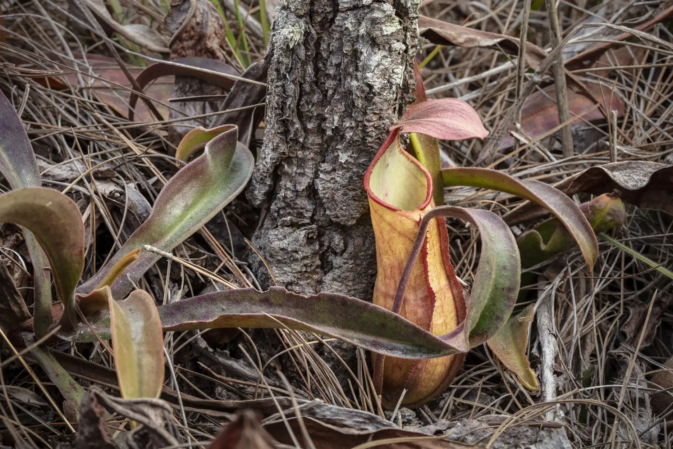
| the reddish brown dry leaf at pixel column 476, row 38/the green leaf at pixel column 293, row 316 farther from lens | The reddish brown dry leaf. |
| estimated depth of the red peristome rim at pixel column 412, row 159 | 32.3 centimeters. |
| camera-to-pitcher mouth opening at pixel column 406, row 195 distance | 33.4 centimeters. |
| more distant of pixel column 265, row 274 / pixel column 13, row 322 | Pixel column 265, row 274. |
